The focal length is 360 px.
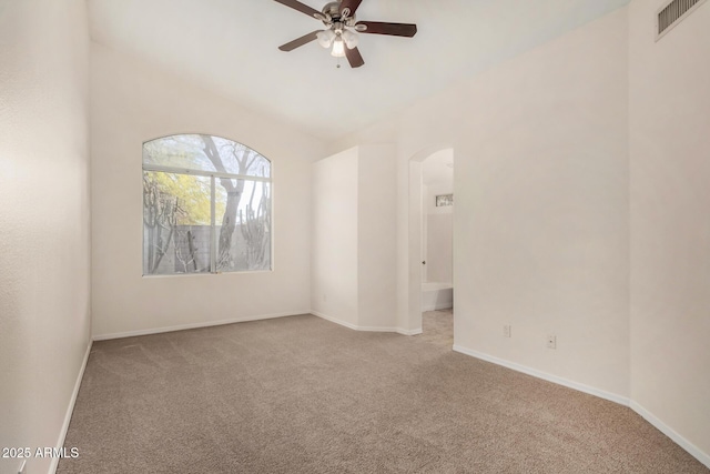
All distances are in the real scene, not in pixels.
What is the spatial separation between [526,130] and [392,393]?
2596 millimetres

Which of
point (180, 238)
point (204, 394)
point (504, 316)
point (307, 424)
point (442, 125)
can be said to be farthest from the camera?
point (180, 238)

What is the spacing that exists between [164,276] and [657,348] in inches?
205

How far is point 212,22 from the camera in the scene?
3703 millimetres

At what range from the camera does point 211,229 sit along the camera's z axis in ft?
17.4

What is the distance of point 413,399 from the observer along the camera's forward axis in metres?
2.76

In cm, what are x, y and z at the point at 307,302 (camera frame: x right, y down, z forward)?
(-79, 110, 604)

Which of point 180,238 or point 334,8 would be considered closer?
point 334,8

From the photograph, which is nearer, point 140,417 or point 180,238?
point 140,417

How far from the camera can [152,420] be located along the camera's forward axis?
247 cm

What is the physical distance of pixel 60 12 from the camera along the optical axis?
2.39 m

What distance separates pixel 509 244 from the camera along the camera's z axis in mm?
3438

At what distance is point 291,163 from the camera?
591 centimetres

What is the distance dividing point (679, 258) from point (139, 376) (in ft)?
13.8

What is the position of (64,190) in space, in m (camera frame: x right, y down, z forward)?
(-2.00, -0.32, 2.48)

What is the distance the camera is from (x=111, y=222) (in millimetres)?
4527

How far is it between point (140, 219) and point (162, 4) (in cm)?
253

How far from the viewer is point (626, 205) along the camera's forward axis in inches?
106

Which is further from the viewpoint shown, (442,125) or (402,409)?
(442,125)

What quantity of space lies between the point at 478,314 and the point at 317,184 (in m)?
3.30

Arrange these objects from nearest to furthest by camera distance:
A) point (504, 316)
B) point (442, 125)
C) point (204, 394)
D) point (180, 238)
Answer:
point (204, 394), point (504, 316), point (442, 125), point (180, 238)

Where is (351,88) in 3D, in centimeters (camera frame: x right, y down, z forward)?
(-5, -185, 448)

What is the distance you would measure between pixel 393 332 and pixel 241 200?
9.92 ft
